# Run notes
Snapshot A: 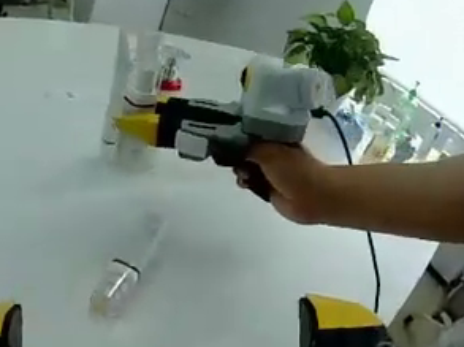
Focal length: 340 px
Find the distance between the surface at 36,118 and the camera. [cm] 44.1 cm
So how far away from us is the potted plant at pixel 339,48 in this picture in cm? 99.0 cm
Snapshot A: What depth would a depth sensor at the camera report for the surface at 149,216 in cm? 38.1 cm
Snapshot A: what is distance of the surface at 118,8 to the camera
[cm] 247.4 cm
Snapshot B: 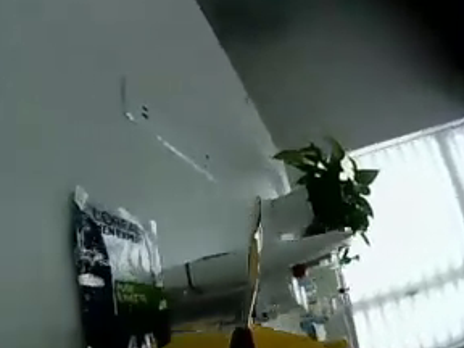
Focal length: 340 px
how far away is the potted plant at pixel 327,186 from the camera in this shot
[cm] 107.2 cm
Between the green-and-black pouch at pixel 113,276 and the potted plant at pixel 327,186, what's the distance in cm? 91.7 cm
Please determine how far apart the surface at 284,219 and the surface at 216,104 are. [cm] 48.8 cm
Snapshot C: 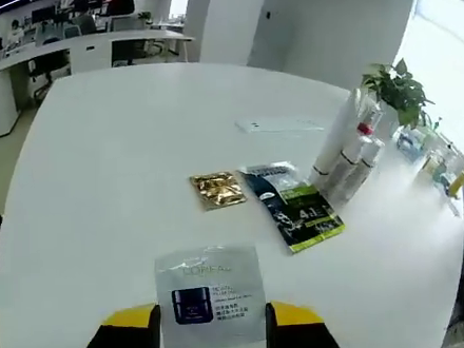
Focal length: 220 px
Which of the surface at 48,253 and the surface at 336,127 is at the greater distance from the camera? the surface at 336,127
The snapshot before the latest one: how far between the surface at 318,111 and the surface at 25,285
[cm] 269.6 cm
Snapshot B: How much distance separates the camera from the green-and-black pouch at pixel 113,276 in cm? 24.9 cm
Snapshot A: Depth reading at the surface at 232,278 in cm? 35.6 cm
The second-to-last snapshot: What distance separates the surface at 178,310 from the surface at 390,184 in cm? 246.6 cm
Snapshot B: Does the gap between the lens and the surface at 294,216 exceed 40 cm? yes
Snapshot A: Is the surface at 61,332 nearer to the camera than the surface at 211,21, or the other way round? the surface at 61,332
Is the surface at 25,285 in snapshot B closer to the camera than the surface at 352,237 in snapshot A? yes
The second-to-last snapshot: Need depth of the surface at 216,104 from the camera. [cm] 80.4 cm
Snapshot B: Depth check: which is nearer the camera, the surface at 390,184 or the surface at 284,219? the surface at 284,219
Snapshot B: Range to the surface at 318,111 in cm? 267.2 cm
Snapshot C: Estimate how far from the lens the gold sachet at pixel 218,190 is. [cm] 30.6 cm
